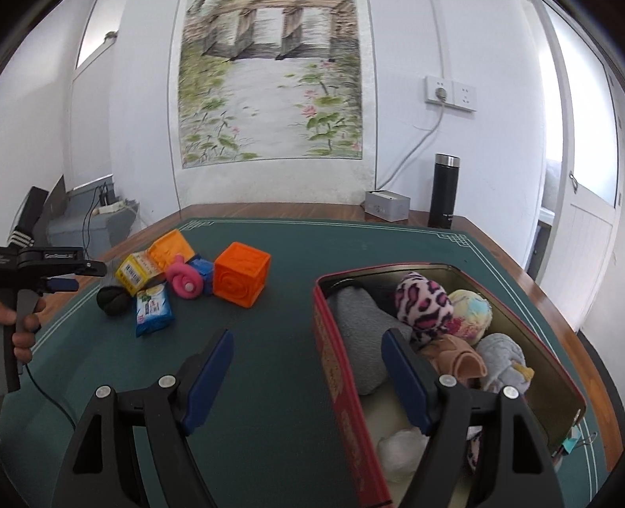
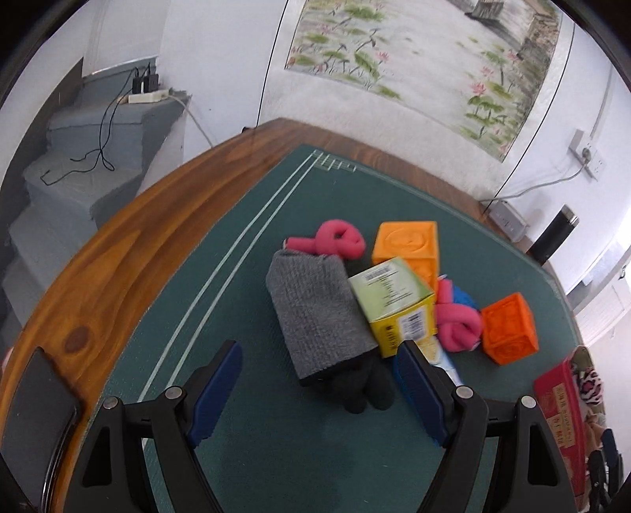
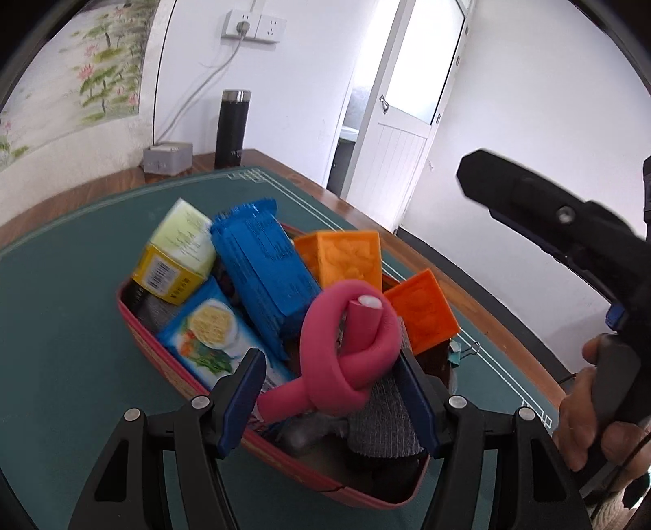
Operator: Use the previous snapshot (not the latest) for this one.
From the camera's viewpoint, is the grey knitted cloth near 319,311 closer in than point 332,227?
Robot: Yes
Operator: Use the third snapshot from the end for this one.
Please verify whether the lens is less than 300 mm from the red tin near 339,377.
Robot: Yes
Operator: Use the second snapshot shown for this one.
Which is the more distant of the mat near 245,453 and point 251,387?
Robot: Point 251,387
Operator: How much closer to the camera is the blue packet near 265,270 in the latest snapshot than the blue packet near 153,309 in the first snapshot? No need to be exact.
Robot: 90 mm
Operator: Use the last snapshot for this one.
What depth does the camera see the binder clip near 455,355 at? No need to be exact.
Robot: 176 mm
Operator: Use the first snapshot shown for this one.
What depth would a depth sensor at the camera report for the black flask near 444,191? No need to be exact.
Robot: 547 mm
